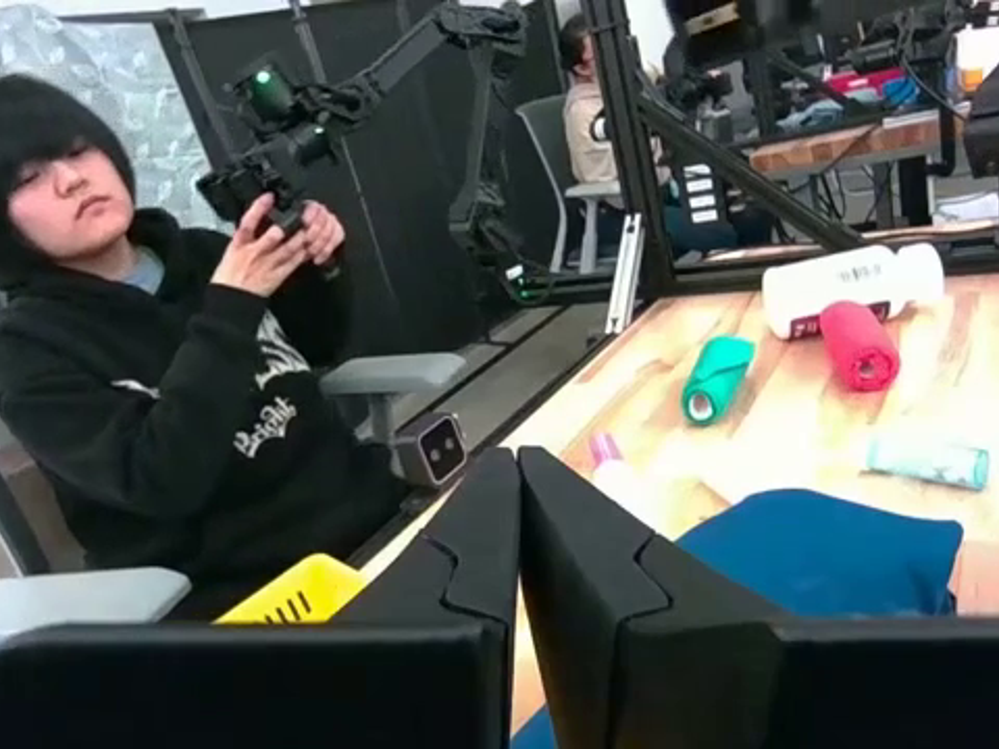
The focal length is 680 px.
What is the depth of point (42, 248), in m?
0.71
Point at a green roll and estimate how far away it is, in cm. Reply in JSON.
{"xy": [727, 352], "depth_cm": 53.8}
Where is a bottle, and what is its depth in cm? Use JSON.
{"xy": [875, 277], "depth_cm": 58.0}
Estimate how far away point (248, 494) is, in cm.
74.5
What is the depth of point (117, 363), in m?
0.72
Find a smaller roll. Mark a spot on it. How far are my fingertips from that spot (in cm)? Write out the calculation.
Where the fingertips would meet: at (528, 487), depth ≈ 10.9 cm
Smaller roll: at (862, 350), depth ≈ 50.2 cm
Forward = object depth − fingertip depth = 50.2 − 10.9 = 39.3 cm
Right of the fingertips ≈ 28.9 cm
Down from the fingertips ≈ -3.4 cm
Distance = √(forward² + right² + down²) = √(39.3² + 28.9² + (-3.4)²) = 48.9 cm
